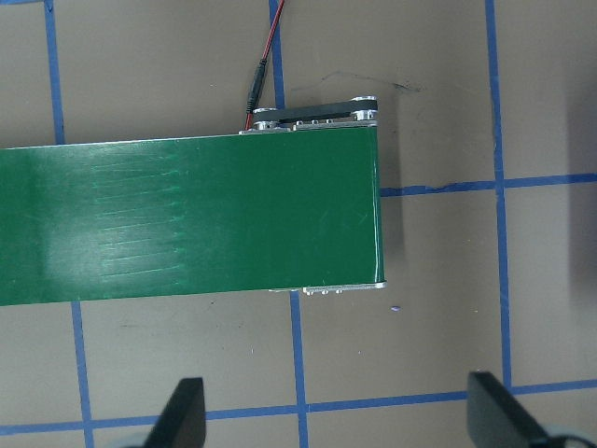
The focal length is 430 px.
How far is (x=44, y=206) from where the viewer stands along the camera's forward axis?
404 millimetres

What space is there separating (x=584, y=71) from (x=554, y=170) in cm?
11.3

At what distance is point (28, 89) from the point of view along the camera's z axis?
18.15 inches

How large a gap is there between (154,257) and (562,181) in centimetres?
44.3

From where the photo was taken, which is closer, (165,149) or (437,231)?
(165,149)

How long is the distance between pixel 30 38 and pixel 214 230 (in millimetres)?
295

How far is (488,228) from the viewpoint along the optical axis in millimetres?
481

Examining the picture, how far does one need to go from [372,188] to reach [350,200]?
2.4 centimetres

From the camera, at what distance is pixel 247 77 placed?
46.5cm

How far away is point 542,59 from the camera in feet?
1.543

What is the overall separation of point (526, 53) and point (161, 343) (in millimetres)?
513

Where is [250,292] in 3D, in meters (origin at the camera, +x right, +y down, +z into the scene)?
(-0.058, 0.077, 0.481)

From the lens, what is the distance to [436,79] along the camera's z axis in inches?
18.48

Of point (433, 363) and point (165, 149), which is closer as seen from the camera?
point (165, 149)

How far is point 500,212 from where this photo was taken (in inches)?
18.91

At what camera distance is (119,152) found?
40.3cm

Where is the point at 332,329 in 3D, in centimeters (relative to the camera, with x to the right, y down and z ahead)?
(3.4, 11.9, 48.5)

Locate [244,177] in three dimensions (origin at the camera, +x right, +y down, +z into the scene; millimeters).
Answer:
(-54, -43, 405)

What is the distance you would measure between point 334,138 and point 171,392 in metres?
0.333

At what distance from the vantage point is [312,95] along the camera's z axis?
468mm

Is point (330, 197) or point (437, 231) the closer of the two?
point (330, 197)
